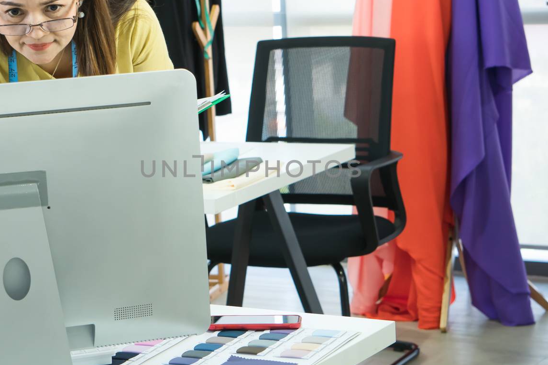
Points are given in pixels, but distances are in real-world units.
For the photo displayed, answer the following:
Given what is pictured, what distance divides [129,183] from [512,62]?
236 centimetres

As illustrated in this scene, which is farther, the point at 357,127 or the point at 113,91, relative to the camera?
the point at 357,127

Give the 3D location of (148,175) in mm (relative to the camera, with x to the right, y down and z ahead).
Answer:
(-169, -9, 1176)

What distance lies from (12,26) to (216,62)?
1.98 m

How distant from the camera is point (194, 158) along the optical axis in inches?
47.1

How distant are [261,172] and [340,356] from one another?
103cm

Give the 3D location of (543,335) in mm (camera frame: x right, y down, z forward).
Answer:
(964, 548, 3170)

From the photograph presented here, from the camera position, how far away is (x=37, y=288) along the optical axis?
1.14 metres

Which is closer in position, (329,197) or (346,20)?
(329,197)

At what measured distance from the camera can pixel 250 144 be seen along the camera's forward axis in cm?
269

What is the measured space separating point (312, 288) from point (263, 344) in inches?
43.0

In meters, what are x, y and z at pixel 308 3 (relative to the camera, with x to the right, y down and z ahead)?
(0.16, -0.85, 4.14)

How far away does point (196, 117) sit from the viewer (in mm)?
1224

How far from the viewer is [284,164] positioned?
7.75ft

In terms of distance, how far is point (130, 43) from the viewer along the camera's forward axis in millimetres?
2062

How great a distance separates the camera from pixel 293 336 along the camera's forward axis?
1384 millimetres

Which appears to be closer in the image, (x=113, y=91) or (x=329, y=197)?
(x=113, y=91)

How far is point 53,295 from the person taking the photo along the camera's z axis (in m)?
1.14

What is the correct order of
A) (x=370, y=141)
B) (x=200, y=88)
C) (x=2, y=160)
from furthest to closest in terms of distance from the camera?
1. (x=200, y=88)
2. (x=370, y=141)
3. (x=2, y=160)

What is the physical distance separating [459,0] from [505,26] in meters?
0.19

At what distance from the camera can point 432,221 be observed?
3.27 m

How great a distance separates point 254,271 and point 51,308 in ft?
10.1

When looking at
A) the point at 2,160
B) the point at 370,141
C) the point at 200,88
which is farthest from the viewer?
the point at 200,88
